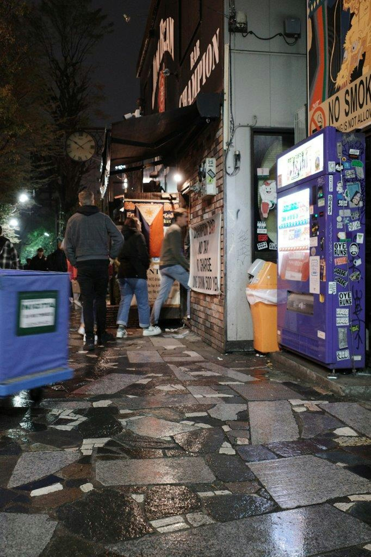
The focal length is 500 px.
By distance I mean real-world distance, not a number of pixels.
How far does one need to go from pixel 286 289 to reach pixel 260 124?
8.41ft

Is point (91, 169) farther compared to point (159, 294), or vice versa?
point (91, 169)

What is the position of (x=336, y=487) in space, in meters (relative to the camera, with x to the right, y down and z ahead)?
(0.89, 1.22, 2.93)

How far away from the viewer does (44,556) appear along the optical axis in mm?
2230

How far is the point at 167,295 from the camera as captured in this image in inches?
382

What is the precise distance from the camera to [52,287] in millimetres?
4406

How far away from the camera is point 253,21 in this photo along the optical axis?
23.5 feet

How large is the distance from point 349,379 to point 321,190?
201 centimetres

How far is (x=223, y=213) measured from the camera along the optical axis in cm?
727

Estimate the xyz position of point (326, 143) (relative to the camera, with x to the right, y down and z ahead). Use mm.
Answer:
(1482, -1421, 5234)

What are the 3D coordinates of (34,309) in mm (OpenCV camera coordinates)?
(-1275, 264, 4207)

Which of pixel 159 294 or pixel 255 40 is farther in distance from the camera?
pixel 159 294

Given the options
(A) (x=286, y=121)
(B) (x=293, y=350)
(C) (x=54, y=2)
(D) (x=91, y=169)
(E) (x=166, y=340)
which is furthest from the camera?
(D) (x=91, y=169)

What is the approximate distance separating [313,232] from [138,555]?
13.4 feet

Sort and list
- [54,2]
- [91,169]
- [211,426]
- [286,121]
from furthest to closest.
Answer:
[91,169] → [54,2] → [286,121] → [211,426]

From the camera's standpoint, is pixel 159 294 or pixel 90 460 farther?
pixel 159 294

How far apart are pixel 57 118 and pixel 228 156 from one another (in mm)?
21910

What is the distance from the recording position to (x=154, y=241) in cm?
1122

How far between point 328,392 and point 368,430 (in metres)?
1.13

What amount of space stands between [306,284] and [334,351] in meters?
0.86

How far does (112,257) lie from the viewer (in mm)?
7703

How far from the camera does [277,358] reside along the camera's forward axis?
6.55 metres

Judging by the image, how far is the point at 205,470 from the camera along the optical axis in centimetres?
318
